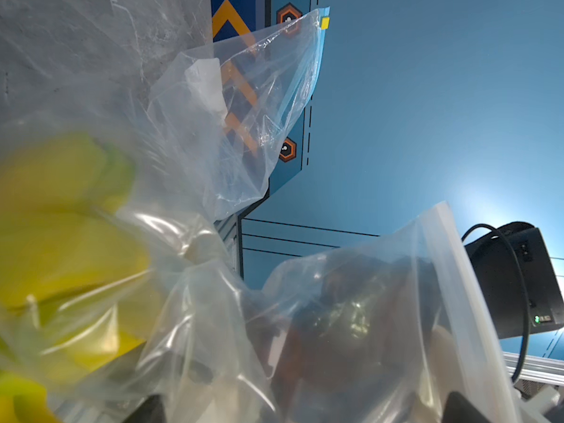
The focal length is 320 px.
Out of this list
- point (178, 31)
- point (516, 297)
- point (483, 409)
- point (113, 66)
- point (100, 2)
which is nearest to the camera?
point (483, 409)

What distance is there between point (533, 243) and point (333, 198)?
0.46 m

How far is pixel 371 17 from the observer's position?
0.51 m

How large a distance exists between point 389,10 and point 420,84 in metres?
0.12

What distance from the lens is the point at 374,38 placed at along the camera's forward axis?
1.716ft

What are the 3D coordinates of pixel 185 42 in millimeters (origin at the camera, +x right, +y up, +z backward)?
(-122, 203, -436)

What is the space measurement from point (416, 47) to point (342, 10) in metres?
0.13

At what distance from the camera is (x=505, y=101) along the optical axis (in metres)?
0.51

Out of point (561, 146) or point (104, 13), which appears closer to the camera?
point (104, 13)

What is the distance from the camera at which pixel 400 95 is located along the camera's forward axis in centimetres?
54.4

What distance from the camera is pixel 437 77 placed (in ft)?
1.71

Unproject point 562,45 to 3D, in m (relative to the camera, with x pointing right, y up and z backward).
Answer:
(0.431, 0.238, -0.468)

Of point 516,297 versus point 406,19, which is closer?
point 516,297

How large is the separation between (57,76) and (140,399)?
0.23m

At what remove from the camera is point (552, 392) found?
0.13m

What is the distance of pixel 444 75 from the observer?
51.8 centimetres

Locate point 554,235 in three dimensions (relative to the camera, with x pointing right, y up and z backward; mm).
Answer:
(530, -44, -573)

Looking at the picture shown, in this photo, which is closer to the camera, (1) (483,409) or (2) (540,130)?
(1) (483,409)

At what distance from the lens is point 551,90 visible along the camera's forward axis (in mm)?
491

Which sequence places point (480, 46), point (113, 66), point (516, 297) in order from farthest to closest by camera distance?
point (480, 46) > point (113, 66) > point (516, 297)

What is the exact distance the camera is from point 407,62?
1.719ft

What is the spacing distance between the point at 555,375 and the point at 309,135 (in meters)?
0.75

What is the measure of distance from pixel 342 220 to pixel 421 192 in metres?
0.16
